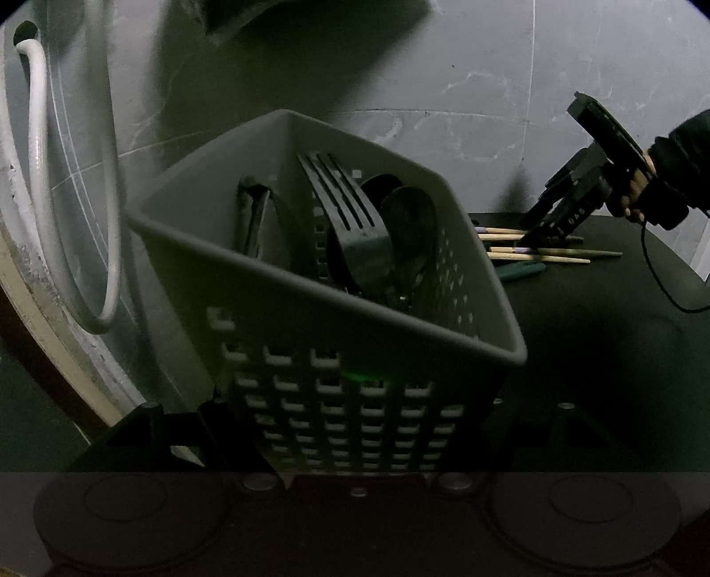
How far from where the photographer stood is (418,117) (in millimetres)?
353

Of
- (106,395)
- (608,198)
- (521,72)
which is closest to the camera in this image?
(608,198)

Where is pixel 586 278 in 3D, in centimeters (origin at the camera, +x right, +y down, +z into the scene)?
(26.9, -2.9, 32.8)

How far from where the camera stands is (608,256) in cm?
36.8

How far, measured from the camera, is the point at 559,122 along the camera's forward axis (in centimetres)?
36.9

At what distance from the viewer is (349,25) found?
0.269 meters

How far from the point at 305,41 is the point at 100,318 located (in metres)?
0.358

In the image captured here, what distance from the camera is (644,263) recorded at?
35.9cm

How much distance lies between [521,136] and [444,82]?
13.9cm

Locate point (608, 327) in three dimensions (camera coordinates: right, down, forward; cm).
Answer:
(25.2, 2.5, 26.8)

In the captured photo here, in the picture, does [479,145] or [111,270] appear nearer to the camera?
[111,270]

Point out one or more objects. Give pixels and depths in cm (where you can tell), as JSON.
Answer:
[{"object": "white cable", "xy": [40, 178]}, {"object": "black tabletop", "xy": [599, 311], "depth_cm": 28.5}, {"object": "slotted spatula", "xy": [346, 213]}, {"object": "chopsticks", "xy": [550, 258], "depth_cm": 34.4}, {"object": "grey marbled wall", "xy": [444, 89], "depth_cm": 33.2}, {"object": "grey basket", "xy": [311, 337]}]

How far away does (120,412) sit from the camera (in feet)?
1.334

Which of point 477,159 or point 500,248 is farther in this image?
point 477,159

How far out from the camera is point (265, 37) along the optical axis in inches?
10.33

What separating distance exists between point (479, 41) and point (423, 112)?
0.127 meters

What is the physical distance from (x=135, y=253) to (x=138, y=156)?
145mm

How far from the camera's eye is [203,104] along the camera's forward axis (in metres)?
0.298
